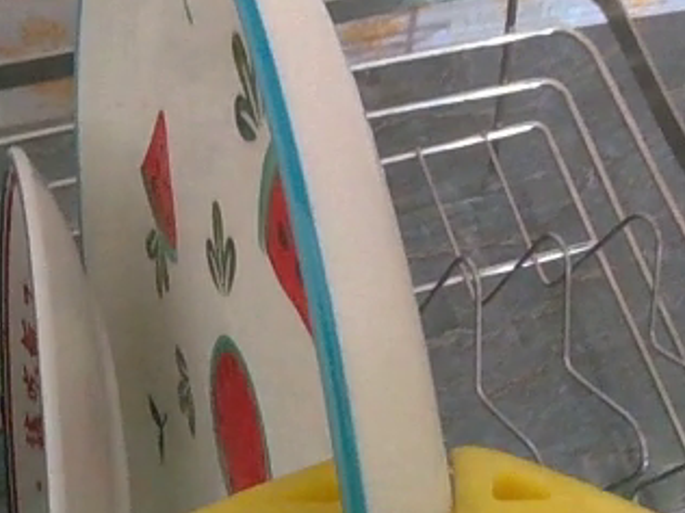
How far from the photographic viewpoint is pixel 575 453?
13.23 inches

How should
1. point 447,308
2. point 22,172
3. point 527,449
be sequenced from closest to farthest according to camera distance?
point 22,172, point 527,449, point 447,308

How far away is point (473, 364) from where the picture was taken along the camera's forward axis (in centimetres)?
35.2

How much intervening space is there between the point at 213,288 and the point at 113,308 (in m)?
0.062

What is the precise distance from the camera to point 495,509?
7.7 centimetres

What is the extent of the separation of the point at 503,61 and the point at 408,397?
363 millimetres

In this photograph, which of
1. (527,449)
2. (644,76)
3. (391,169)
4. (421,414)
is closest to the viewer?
(421,414)

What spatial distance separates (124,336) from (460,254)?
182mm

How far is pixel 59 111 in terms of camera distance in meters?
0.404

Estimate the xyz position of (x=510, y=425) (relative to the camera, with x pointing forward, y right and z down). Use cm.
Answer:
(34.0, 6.7, 6.7)

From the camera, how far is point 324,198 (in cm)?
7.3

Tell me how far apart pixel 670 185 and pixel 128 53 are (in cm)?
28.5

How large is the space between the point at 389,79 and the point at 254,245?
0.919 ft

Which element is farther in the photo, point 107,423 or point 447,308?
point 447,308

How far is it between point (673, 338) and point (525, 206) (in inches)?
3.39

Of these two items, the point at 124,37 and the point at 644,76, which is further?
the point at 644,76

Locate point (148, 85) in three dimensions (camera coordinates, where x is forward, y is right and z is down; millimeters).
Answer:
(184, -41, -37)

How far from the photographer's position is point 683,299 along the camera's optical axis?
36.2 cm

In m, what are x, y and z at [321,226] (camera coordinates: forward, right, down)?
(0.072, -0.002, -0.003)

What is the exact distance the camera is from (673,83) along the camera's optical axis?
0.412 m

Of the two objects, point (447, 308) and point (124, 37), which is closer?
point (124, 37)

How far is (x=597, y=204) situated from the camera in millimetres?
383

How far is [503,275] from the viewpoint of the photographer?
0.369 metres
